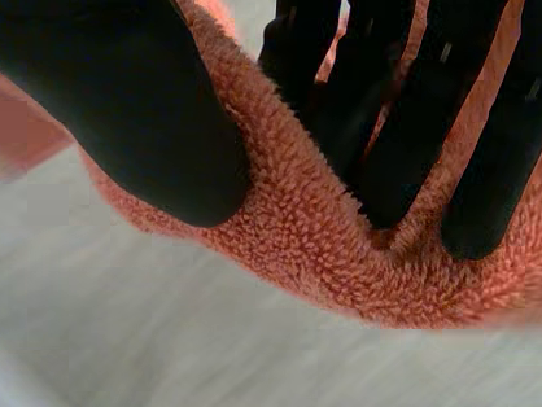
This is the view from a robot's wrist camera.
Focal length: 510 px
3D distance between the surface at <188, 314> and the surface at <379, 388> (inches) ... 9.0
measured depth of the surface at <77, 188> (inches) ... 26.0
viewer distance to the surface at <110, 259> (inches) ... 24.6
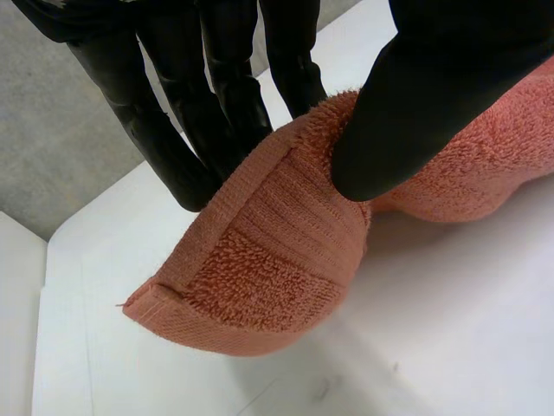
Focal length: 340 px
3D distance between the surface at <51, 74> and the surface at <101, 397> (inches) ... 19.6
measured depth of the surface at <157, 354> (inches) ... 13.0
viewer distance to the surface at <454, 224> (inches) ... 11.2
